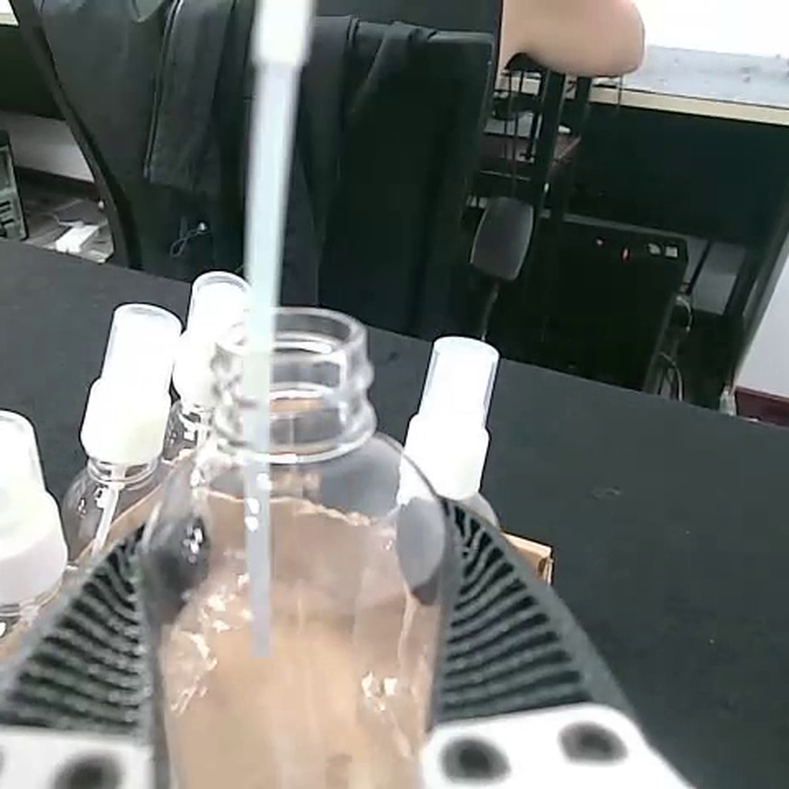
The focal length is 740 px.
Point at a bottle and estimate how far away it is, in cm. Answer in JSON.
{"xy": [127, 410], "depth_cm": 19.7}
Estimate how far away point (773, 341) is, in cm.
176.5
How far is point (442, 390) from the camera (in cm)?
19.2
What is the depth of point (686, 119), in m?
1.562
